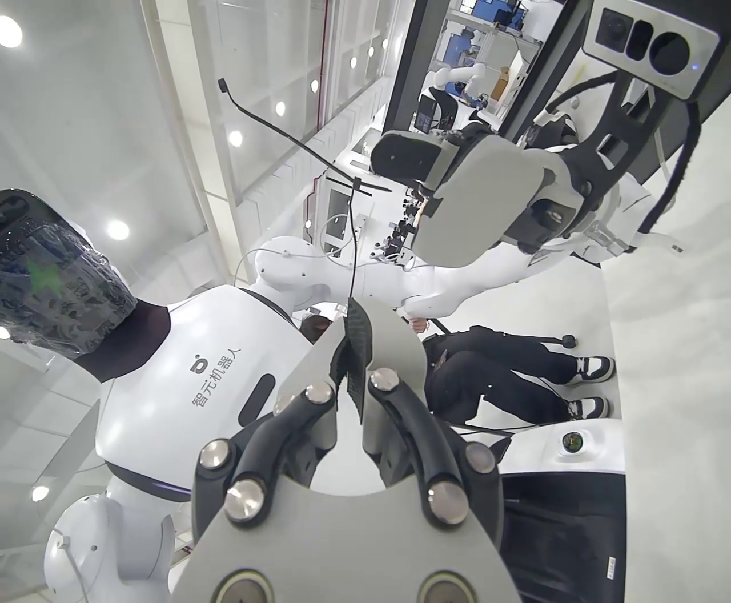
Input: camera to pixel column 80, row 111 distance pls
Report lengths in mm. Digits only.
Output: 1635
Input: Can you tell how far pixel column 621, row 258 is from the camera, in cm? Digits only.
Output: 36.0
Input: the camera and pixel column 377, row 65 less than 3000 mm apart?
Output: Nope.
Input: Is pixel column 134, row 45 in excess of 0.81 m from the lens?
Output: Yep.
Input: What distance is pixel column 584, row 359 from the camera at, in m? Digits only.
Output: 0.822
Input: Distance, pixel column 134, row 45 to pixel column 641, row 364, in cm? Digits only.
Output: 302.6
